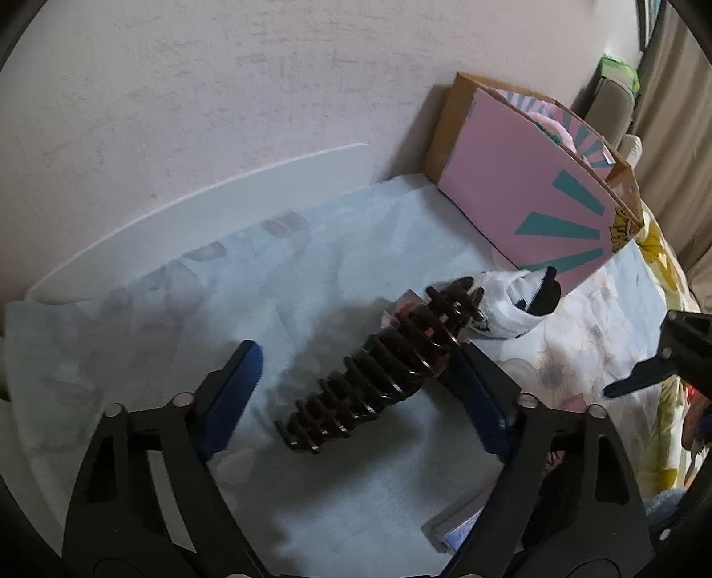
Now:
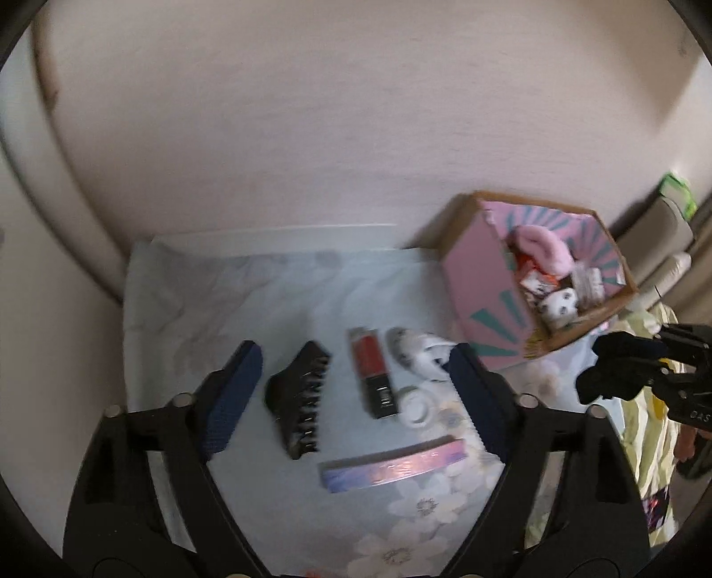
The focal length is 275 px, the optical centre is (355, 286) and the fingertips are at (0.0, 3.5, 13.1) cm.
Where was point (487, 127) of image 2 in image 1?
out of view
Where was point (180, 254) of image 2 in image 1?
[67, 302]
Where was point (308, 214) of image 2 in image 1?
[235, 154]
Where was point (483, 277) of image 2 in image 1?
[520, 171]
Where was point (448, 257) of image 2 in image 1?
[447, 172]
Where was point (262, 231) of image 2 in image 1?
[170, 209]
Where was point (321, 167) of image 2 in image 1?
[239, 61]
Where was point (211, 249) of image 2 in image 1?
[105, 277]
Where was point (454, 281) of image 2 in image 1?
[469, 198]
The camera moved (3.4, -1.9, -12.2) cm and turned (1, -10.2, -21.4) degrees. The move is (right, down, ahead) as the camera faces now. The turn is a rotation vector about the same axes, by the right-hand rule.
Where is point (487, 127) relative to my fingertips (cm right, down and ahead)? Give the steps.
Same point in image 1: out of view, so can't triangulate
Estimated depth: about 19.8 cm
Right of the camera: about 11.9 cm
Down from the camera: about -14.3 cm
Offset = (right, down, depth) - fingertips = (11.9, -14.3, 19.8) - (0.0, 3.5, 13.1) = (11.9, -17.8, 6.7) cm
Between the fingers? no
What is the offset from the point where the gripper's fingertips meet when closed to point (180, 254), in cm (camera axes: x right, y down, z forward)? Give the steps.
Same point in image 1: (67, 302)
Lens distortion: too large to triangulate
Estimated depth: about 26.7 cm
Right of the camera: about -20.0 cm
Down from the camera: about -3.6 cm
Offset = (right, down, depth) - fingertips = (-20.0, -3.6, 26.7) - (0.0, 3.5, 13.1) = (-20.0, -7.1, 13.6) cm
Between the fingers? no
